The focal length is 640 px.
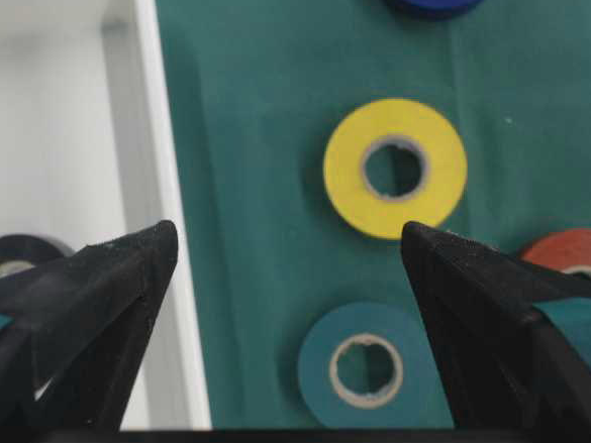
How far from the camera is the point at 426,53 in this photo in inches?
14.28

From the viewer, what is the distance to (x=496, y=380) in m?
0.126

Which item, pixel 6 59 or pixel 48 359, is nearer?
pixel 48 359

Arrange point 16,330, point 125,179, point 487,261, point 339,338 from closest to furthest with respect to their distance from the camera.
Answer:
point 16,330 < point 487,261 < point 339,338 < point 125,179

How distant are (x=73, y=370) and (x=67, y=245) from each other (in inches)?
9.73

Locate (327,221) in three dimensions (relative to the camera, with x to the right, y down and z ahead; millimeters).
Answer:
(18, 0, 359)

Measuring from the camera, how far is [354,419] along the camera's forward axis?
13.16 inches

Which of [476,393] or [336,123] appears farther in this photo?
[336,123]

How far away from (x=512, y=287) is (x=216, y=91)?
0.281 metres

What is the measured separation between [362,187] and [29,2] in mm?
206

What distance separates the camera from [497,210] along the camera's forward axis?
1.165 feet

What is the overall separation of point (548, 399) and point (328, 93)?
28.9 cm

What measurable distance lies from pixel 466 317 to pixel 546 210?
25.4 centimetres

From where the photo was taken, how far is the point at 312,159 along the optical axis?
36.2cm

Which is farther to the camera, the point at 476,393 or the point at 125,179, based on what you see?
the point at 125,179

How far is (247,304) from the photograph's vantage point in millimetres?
358

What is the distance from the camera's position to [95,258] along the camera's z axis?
127 mm

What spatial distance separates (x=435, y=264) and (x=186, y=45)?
0.271 metres

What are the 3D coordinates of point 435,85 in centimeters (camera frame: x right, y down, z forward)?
(7.9, -7.7, 36.1)

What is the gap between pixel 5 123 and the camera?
36.9 cm

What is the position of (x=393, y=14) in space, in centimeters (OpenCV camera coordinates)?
(5.6, -11.8, 36.5)

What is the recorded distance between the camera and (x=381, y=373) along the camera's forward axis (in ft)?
1.154

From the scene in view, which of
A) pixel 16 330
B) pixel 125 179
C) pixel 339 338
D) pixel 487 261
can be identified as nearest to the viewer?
pixel 16 330
